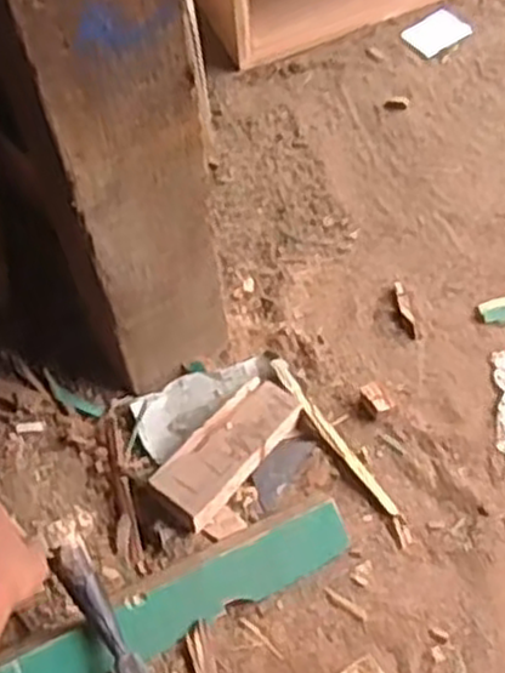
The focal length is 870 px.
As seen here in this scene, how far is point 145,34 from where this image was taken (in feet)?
1.811

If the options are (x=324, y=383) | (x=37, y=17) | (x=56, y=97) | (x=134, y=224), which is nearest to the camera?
(x=37, y=17)

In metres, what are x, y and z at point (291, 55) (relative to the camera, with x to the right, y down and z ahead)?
(0.051, -0.372, 1.155)

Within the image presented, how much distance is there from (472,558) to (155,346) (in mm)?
341

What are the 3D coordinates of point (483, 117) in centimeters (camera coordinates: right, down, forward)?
(28.2, -26.9, 107.7)

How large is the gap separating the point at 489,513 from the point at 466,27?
68.0cm

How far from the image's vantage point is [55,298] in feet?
2.978

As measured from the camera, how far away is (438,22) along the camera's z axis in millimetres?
1167

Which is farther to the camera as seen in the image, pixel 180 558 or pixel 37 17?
pixel 180 558

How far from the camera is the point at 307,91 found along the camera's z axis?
3.705 ft

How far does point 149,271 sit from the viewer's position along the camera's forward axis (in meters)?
0.738

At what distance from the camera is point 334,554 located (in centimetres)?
76.7

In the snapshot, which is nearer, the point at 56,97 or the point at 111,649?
the point at 56,97

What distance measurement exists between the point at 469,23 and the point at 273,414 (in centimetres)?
64.5

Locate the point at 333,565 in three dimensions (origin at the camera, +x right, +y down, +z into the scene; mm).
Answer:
(70, 200, 767)

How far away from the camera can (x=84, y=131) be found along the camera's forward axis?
22.86 inches

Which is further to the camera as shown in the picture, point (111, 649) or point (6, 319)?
point (6, 319)

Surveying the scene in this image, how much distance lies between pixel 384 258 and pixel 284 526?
34.7cm

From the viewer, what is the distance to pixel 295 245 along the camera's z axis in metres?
0.987

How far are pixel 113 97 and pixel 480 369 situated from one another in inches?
18.84

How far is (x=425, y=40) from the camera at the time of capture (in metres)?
1.153

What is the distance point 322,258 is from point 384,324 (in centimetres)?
10.7

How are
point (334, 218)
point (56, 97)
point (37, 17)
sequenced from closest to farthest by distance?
point (37, 17) < point (56, 97) < point (334, 218)
